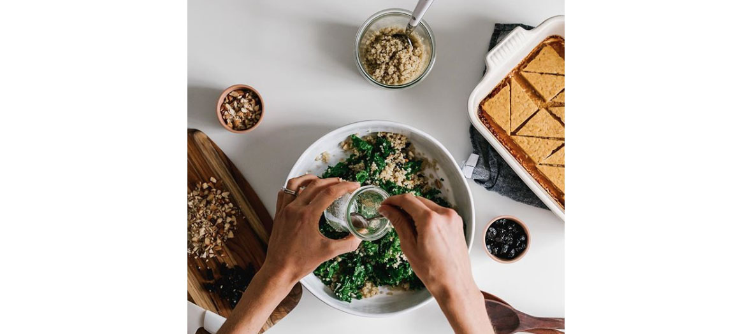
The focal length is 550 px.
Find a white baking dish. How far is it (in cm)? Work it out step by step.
Position in the image: (496, 74)
Opposite edges: (513, 30), (554, 212)
Size in the image = sqrt((554 - 513)^2 + (212 - 30)^2) = 187 px
Physical size: about 29.1 cm
Depth = focal length * physical size / size in the image = 550 * 29.1 / 187 = 85.6 cm
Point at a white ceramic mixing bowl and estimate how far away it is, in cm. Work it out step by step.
Position in the image: (448, 191)
Opposite edges: (377, 315), (394, 121)
Size in the image = sqrt((394 - 377)^2 + (315 - 121)^2) = 195 px
Physical size: about 29.9 cm
Depth = focal length * physical size / size in the image = 550 * 29.9 / 195 = 84.3 cm
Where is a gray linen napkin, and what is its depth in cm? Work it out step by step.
Position in the image: (491, 158)
Opposite edges: (494, 26), (503, 194)
Size in the image = sqrt((503 - 494)^2 + (194 - 26)^2) = 168 px
Physical size: about 27.1 cm
Depth = focal length * physical size / size in the image = 550 * 27.1 / 168 = 88.7 cm
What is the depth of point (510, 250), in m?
0.868
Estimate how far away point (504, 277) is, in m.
0.896
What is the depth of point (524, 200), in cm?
88.3
